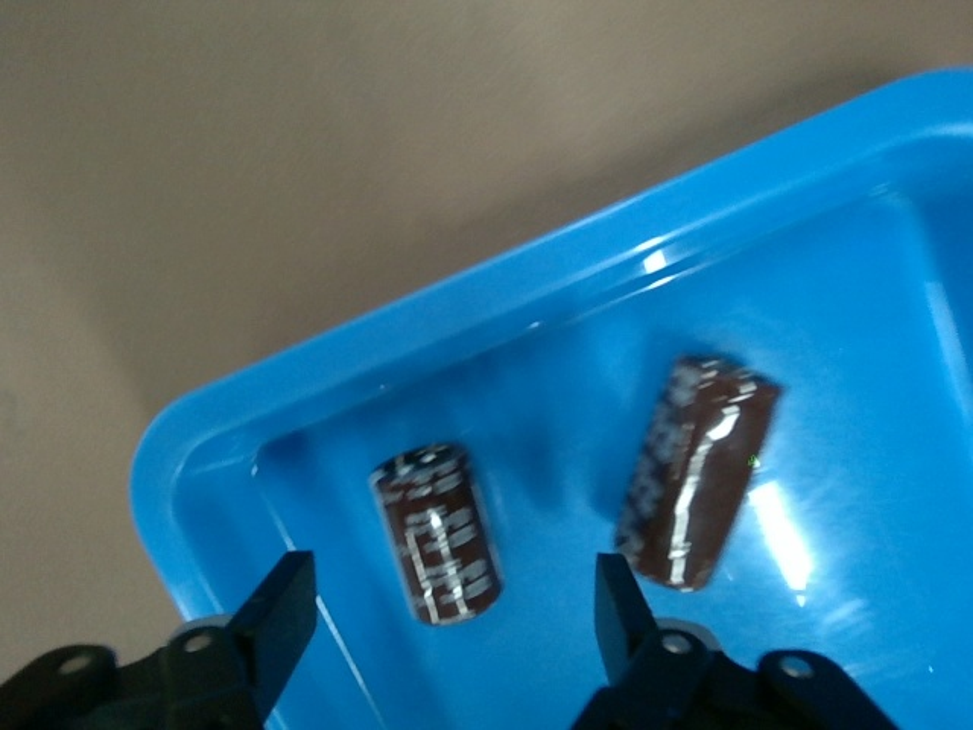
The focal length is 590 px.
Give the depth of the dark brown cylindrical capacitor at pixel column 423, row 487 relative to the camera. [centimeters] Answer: 16.3
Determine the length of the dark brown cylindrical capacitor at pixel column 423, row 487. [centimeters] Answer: 5.0
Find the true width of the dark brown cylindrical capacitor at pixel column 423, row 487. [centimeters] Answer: 2.7
